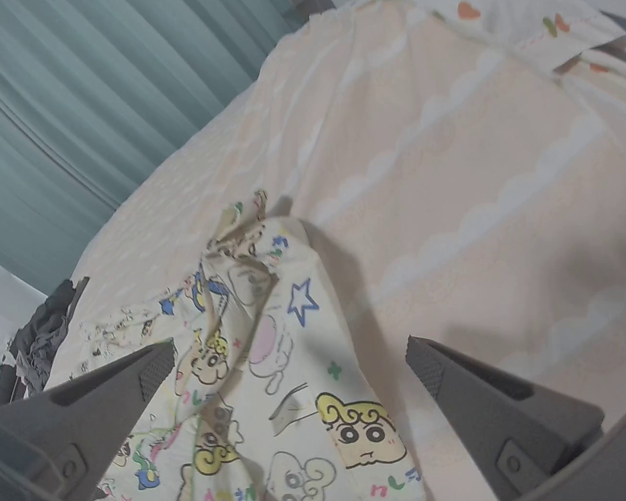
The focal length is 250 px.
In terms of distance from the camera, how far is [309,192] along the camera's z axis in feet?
0.639

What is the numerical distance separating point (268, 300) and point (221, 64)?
4.583ft

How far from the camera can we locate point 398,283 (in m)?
0.142

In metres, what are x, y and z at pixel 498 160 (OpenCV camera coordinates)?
(0.112, -0.050, 0.126)

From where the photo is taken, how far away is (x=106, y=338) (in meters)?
0.315

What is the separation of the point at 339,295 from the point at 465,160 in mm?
118

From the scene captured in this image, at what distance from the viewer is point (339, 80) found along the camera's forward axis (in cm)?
18.7

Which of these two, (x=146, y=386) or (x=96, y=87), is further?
(x=96, y=87)

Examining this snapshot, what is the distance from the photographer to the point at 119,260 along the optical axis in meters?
0.562

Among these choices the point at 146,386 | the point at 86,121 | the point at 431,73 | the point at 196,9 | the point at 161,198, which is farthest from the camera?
the point at 86,121

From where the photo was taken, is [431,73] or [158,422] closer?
[431,73]

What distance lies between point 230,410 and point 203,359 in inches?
2.09

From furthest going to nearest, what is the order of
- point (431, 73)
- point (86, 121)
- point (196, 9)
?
point (86, 121) > point (196, 9) > point (431, 73)

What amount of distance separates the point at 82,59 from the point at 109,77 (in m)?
0.197

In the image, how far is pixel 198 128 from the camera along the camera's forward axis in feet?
4.042

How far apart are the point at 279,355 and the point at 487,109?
0.661 feet

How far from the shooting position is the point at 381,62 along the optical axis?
16.9cm

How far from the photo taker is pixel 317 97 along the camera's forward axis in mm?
207

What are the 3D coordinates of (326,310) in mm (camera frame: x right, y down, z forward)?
(7, 33, 135)

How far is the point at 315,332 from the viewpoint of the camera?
0.439 ft

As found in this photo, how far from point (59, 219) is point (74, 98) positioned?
973 mm

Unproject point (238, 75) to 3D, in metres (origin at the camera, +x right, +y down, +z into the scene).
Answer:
(-0.383, -0.938, 1.104)

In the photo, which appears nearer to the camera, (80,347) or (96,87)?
(80,347)
